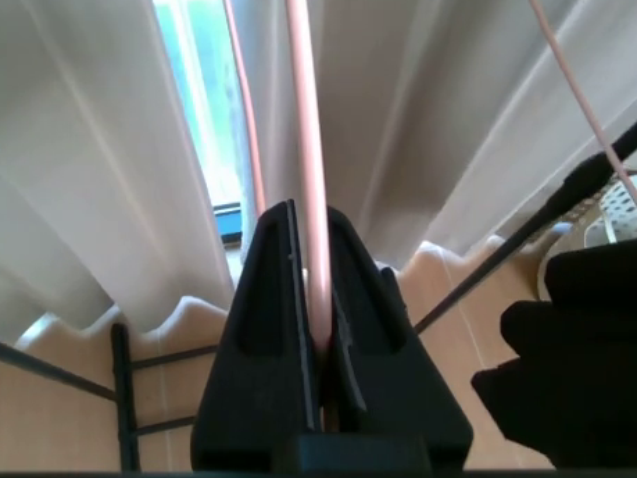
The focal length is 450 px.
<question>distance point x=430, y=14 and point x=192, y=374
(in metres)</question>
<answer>They're about 0.991 metres apart.</answer>
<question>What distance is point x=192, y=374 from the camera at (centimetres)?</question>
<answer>Approximately 116.6 centimetres.</answer>
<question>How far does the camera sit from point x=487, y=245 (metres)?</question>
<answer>It's about 1.390 metres away.</answer>
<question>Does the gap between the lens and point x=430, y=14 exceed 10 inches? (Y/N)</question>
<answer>Y</answer>
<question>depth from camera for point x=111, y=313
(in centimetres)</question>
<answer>Depth: 120.6 centimetres.</answer>
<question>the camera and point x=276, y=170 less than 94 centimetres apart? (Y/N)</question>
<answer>Y</answer>
